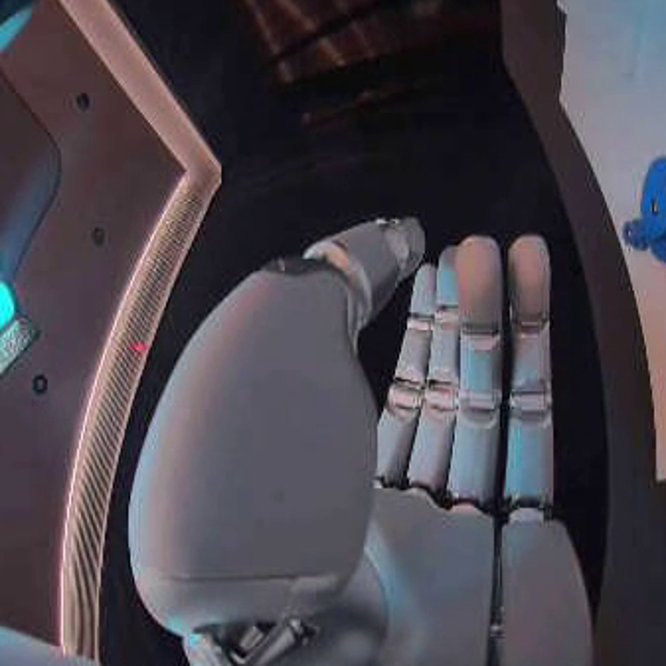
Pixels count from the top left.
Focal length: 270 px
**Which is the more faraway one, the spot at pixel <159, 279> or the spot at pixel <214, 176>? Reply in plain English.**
The farther one is the spot at pixel <214, 176>.

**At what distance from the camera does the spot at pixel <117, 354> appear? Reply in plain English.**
1.13 metres, roughly.

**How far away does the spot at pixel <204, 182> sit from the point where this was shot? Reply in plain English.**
It's 1.50 metres away.

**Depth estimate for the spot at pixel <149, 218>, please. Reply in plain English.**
Somewhere near 1.28 metres.

